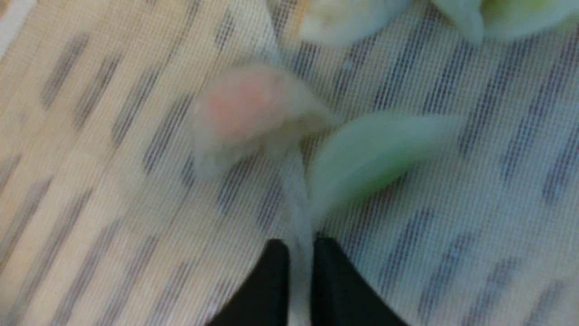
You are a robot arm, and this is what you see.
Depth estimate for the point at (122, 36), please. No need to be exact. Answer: About 0.13 meters
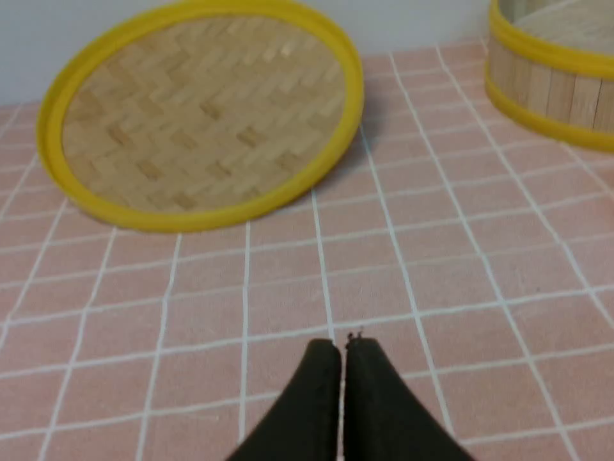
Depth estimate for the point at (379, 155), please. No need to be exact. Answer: About 0.45 meters
